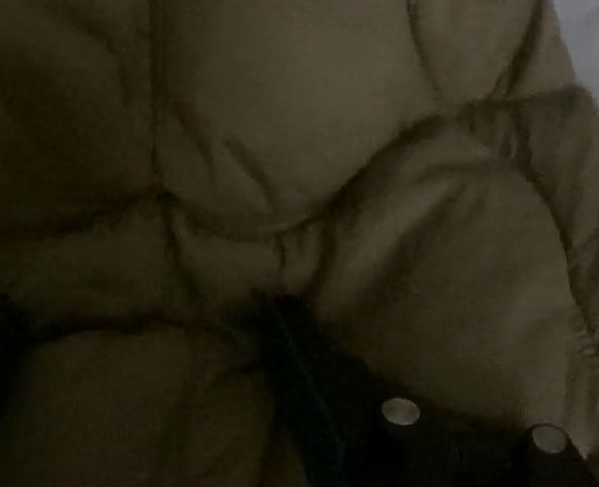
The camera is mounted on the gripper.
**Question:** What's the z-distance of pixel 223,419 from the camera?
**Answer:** roughly 101 mm

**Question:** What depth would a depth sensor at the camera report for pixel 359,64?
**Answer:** roughly 125 mm

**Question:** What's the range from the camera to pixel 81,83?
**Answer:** roughly 107 mm

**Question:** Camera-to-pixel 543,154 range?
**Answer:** roughly 141 mm

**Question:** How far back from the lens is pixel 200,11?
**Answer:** roughly 113 mm

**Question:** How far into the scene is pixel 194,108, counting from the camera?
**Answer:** roughly 112 mm

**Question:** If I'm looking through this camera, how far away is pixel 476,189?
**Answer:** roughly 132 mm

